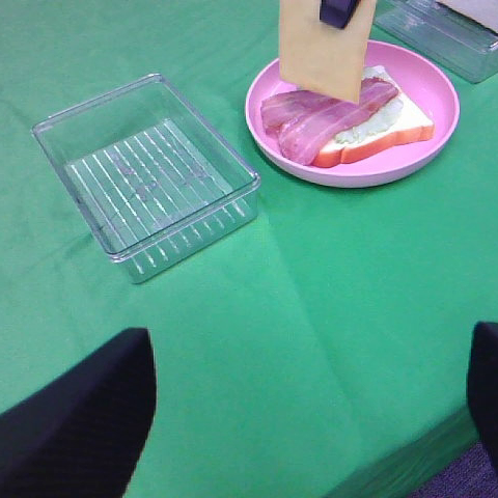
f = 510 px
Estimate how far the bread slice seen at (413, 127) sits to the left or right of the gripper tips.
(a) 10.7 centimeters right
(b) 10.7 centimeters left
a

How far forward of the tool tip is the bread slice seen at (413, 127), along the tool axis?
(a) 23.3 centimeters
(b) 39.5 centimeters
b

